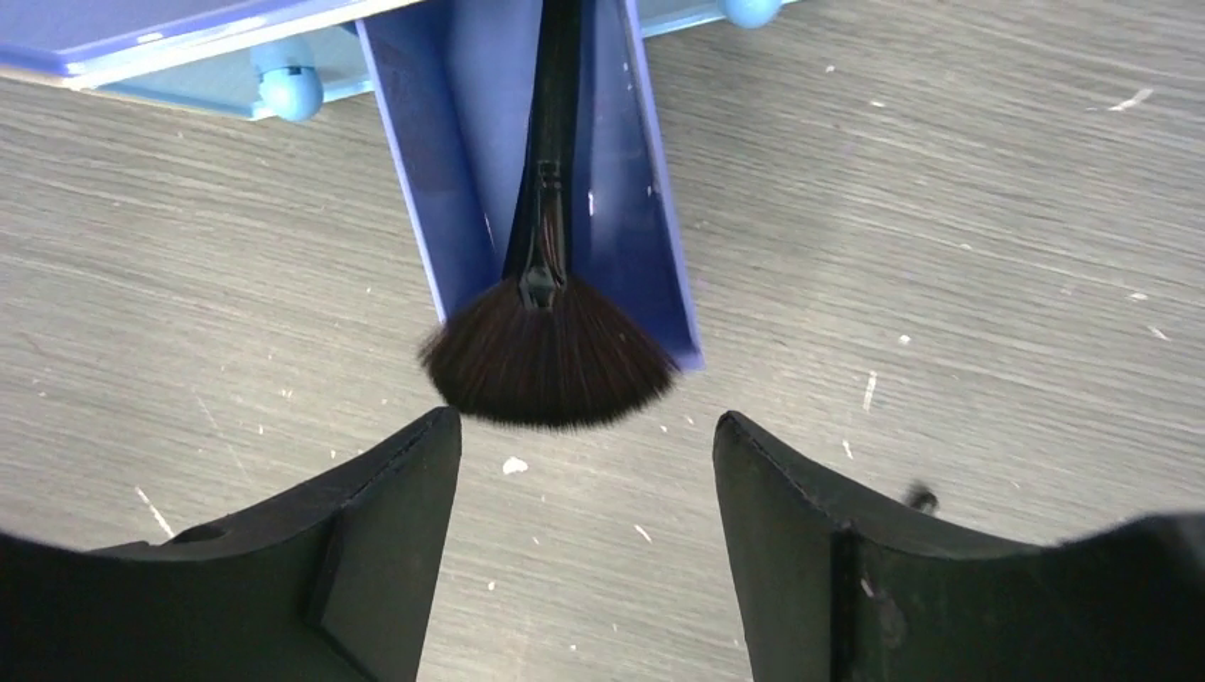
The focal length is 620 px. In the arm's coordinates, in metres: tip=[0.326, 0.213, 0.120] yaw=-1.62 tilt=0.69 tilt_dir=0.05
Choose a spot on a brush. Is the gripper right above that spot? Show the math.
Brush: pixel (542, 361)
Going straight down, the gripper lands at: (585, 413)
Error right in the image ≈ -0.011 m
Error up in the image ≈ 0.012 m
Image right, in the arm's axes = (cos(yaw), sin(yaw)) = (cos(-1.62), sin(-1.62)) = (-0.049, -0.999)
Image up, in the arm's axes = (-sin(yaw), cos(yaw)) = (0.999, -0.049)
Move = error right × image right + error up × image up = -0.011 × (-0.049, -0.999) + 0.012 × (0.999, -0.049) = (0.013, 0.010) m
Target = tip + move = (0.326, 0.213) + (0.013, 0.010) = (0.339, 0.223) m
Distance to move = √(0.013² + 0.010²) = 0.016 m
Lined up (within 0.02 m)? 0.016 < 0.02, so yes
